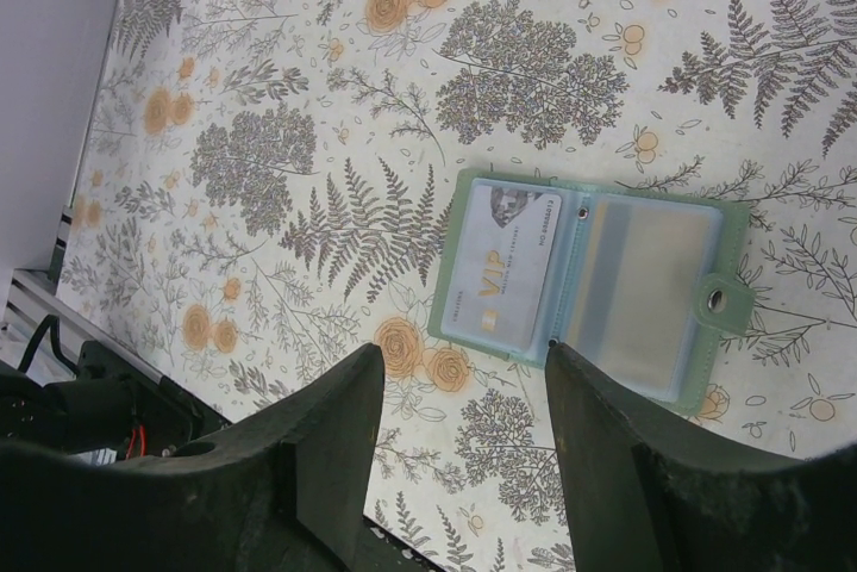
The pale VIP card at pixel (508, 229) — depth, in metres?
0.290 metres.
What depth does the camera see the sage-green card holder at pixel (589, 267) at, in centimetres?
26.9 centimetres.
